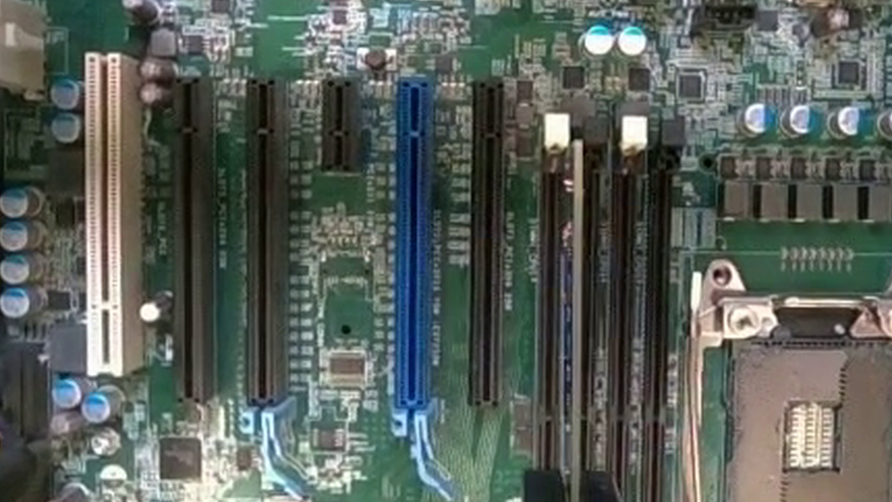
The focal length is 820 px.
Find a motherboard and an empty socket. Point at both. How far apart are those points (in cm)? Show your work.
Motherboard: at (343, 279), depth ≈ 23.3 cm
Empty socket: at (816, 426), depth ≈ 23.7 cm
Gap in the image plane ≈ 14.3 cm
Depth gap = 23.7 - 23.3 = 0.4 cm
Total distance = √(gap in the image plane² + depth gap²) = √(14.3² + 0.4²) = 14.3 cm
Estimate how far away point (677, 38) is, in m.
0.232
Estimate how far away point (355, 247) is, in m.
0.232
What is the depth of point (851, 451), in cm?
23.7
